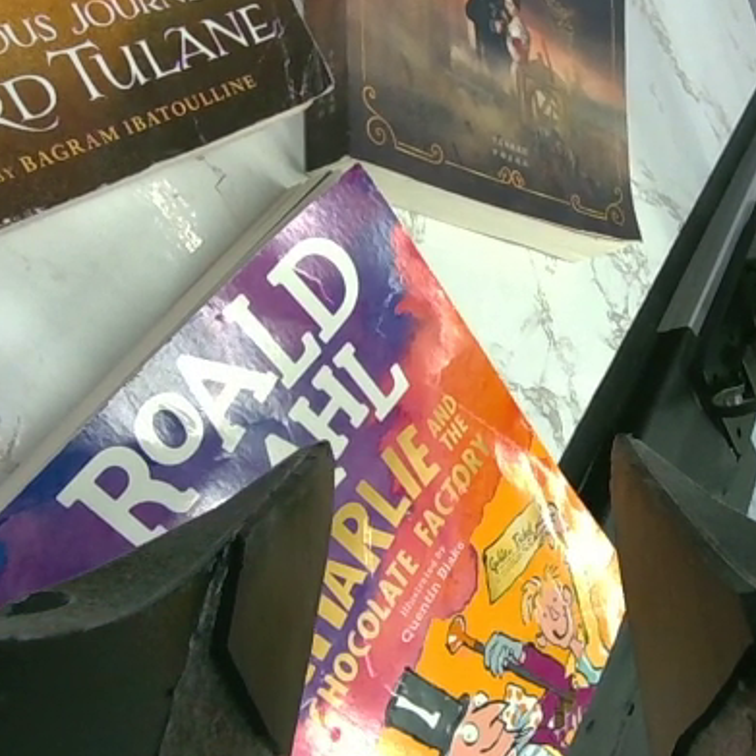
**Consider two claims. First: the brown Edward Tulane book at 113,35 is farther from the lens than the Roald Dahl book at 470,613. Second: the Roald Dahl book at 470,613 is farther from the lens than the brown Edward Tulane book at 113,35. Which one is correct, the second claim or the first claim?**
the second claim

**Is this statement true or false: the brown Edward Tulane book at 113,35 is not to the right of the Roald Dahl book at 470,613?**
true

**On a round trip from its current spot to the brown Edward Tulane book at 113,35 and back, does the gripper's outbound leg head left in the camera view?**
yes

